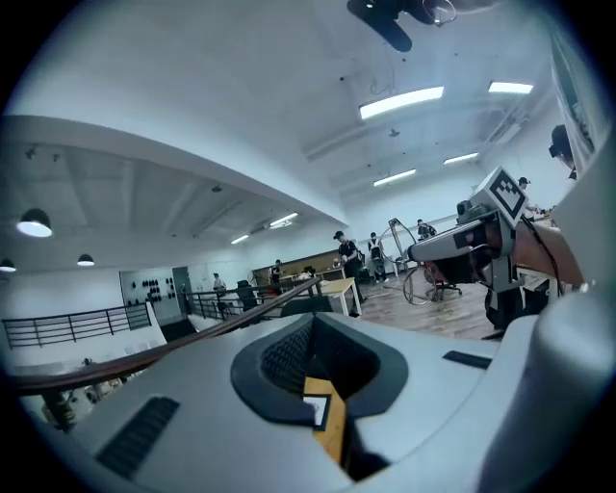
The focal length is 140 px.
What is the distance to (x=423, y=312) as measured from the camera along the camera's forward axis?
69.62 inches

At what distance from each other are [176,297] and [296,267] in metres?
5.058

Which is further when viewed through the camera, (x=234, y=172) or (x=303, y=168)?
(x=303, y=168)

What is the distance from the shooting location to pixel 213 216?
4148mm

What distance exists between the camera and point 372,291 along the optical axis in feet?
11.174

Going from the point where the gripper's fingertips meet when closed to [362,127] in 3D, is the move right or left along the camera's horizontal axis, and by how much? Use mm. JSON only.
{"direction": "right", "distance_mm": 986}

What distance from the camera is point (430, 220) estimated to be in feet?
11.951

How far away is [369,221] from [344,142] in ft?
9.098

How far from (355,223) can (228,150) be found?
432.1 cm

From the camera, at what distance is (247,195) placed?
3462mm

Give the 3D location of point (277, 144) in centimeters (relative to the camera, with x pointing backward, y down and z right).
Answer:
(-182.7, -144.2, -42.3)

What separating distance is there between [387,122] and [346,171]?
170.7 centimetres

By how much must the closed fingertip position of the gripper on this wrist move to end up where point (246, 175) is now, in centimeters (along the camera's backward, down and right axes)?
(-111.9, -70.3, -57.2)

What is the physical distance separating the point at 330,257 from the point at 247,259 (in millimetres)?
3535

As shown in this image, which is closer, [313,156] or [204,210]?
[313,156]

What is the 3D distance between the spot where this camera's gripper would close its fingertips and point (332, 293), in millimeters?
2016

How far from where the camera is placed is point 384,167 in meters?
3.490

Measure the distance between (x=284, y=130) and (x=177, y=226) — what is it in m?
4.728

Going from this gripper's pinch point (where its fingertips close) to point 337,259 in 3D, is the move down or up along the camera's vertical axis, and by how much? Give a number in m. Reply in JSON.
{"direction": "down", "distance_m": 0.446}

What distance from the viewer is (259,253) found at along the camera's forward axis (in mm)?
6017

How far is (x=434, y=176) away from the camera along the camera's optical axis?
3450 millimetres

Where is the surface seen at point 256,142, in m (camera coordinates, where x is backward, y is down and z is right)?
(-1.419, -1.174, -0.581)

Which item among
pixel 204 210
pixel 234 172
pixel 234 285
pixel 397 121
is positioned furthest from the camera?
pixel 234 285

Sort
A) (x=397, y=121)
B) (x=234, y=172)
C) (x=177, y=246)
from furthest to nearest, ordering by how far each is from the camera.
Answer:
(x=177, y=246) > (x=397, y=121) > (x=234, y=172)

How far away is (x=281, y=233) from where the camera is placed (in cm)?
567.5

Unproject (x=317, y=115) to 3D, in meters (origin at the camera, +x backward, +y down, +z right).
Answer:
(-1.924, -2.150, 0.166)

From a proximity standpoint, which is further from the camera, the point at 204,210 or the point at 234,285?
the point at 234,285
